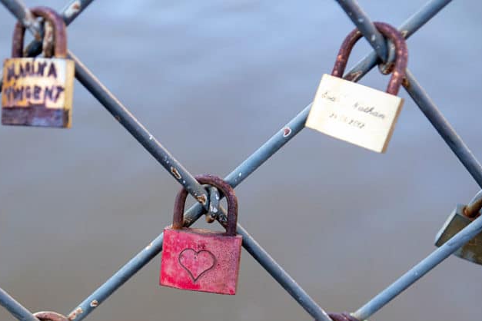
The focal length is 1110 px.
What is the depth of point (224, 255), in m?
0.519
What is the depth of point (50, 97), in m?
0.438
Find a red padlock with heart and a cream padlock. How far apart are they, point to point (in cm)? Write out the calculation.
Red padlock with heart: pixel (203, 249), depth ≈ 51.9 cm
Cream padlock: pixel (358, 99), depth ≈ 47.1 cm
Difference across the image ≈ 9.1 cm
Depth difference = 51.9 − 47.1 = 4.8 cm
Distance = √(difference across the image² + depth difference²) = √(9.1² + 4.8²) = 10.3 cm
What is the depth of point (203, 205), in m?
0.501
